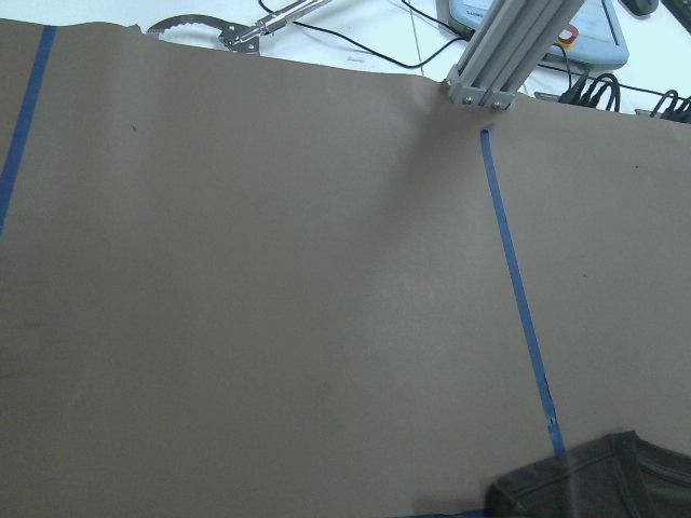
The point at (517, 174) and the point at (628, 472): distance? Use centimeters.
approximately 27.4 centimeters
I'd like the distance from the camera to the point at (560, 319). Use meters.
approximately 0.427 meters
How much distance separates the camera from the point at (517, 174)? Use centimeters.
approximately 49.2 centimeters
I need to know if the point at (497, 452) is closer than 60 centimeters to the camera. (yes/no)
yes
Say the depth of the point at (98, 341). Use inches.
approximately 12.8 inches
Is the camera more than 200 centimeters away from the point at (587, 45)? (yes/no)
no
